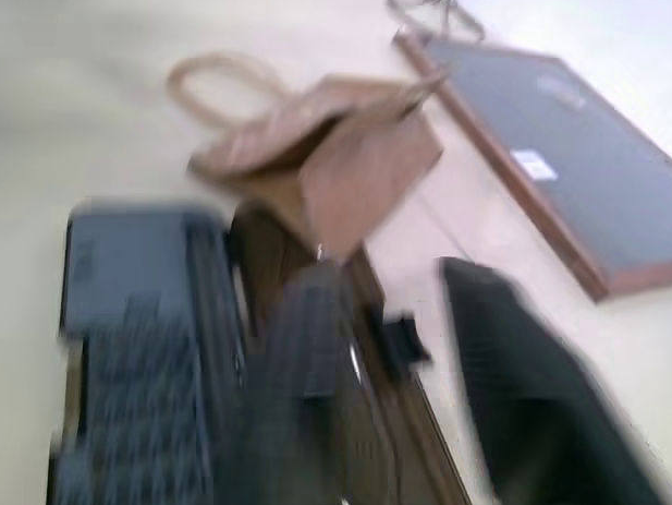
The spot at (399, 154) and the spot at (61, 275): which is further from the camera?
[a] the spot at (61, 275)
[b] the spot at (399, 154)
b
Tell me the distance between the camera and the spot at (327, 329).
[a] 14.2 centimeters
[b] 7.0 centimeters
b
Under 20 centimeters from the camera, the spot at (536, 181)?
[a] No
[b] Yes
a
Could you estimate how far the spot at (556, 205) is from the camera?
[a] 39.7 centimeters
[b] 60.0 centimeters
a
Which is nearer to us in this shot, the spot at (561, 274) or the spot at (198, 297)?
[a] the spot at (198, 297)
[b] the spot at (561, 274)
a
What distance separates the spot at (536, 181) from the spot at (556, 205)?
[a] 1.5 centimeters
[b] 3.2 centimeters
b
